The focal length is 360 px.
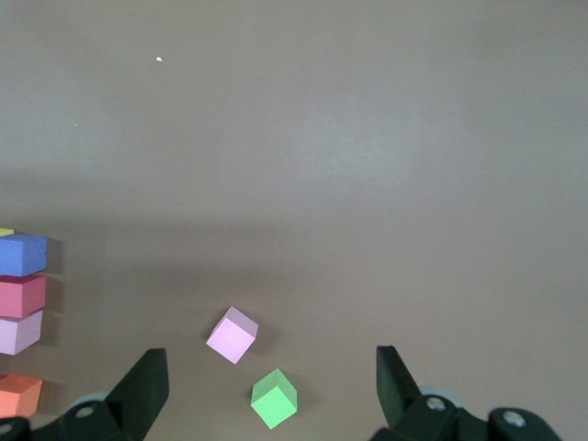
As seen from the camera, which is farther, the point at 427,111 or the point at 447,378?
the point at 447,378

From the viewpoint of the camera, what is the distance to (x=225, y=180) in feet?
2.071

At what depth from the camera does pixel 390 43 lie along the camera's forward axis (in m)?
0.603

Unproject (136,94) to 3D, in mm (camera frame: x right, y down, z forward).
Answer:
(-278, -222, 614)

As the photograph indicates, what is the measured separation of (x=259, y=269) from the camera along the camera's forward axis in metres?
0.650

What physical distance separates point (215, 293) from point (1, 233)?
388 mm

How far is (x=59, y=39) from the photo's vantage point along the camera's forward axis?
0.604 meters

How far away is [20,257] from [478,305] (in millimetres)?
808

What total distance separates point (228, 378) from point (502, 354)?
1.713 feet

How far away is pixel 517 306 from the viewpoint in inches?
25.86

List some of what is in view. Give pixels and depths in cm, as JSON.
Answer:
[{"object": "loose pink cube", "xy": [231, 335], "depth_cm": 60.7}, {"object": "digit", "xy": [23, 304], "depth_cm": 60.0}, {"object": "green cube", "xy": [274, 398], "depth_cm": 61.9}]

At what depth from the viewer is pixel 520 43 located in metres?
0.602

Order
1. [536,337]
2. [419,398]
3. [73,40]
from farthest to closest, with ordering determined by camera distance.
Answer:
[536,337], [73,40], [419,398]

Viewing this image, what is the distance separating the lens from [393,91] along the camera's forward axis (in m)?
0.612

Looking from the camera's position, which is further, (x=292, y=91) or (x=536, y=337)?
(x=536, y=337)

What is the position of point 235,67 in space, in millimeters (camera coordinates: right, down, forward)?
(-104, -266, 609)

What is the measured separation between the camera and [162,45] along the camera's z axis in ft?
1.984

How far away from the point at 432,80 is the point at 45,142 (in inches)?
27.05
